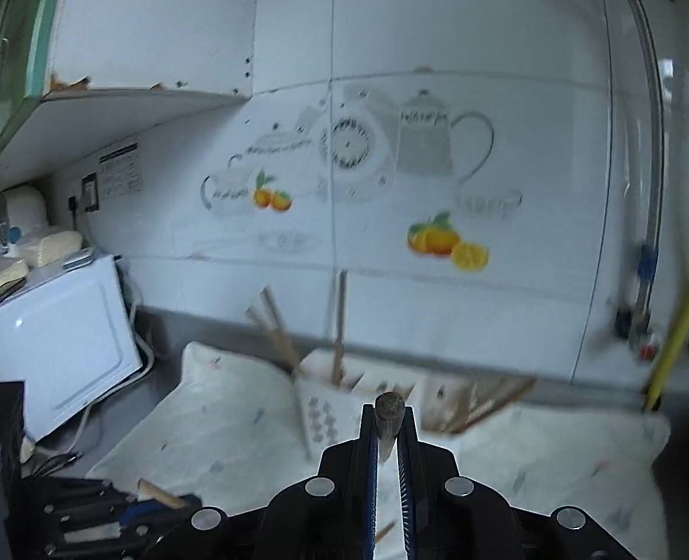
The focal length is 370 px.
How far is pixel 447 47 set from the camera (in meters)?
0.343

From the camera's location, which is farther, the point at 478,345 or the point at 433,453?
the point at 478,345

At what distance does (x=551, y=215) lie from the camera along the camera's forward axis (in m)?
0.353

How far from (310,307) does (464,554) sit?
0.474 meters

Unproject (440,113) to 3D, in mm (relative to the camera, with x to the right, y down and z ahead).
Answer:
(102, -191, 372)

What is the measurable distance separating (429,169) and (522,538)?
0.392 metres

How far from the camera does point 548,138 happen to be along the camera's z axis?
32.9 centimetres

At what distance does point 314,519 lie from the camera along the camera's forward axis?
6.7 cm

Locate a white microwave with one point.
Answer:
(64, 349)

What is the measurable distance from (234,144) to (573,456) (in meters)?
0.643

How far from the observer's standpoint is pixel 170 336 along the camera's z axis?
67.7 centimetres

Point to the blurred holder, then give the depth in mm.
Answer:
(324, 415), 387 mm

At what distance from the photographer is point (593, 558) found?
4.2cm

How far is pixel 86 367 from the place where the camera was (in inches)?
21.17

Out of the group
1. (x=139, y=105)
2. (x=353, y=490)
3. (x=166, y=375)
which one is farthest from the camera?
(x=166, y=375)

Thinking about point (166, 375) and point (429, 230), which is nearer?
point (429, 230)

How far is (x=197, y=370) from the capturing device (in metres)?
0.613

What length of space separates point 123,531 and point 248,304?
17.27 inches

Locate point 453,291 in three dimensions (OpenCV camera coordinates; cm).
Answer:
(13.2, 1.2, 42.9)
